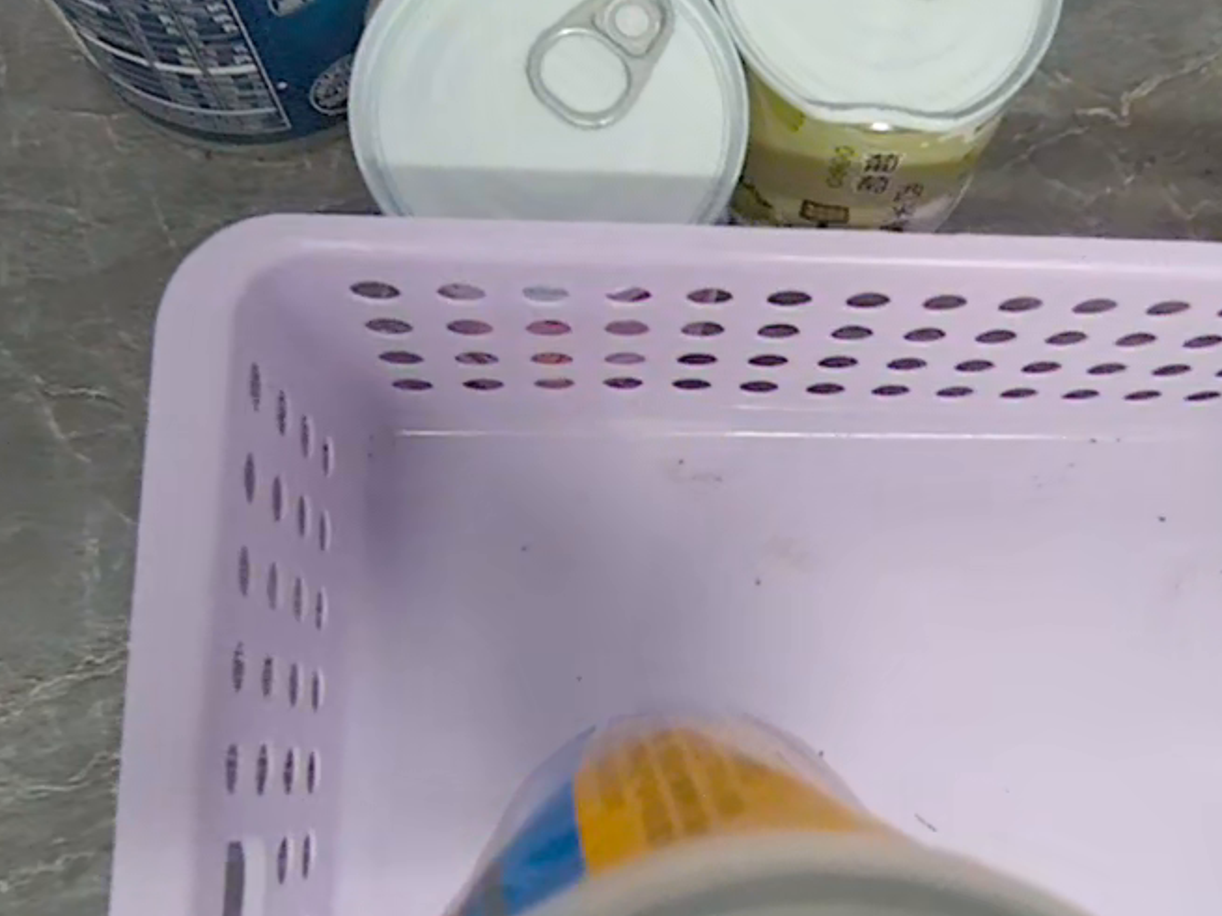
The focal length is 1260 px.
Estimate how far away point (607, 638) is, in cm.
27.9
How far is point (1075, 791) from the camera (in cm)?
28.7
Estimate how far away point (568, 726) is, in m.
0.274
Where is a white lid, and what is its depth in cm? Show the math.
Location: (549, 64)
Endpoints: (354, 64), (740, 75)
Size in the image = sqrt((740 - 354)^2 + (75 - 64)^2) = 386 px
Physical size: about 7.3 cm
Depth = focal length * physical size / size in the image = 1260 * 7.3 / 386 = 23.8 cm
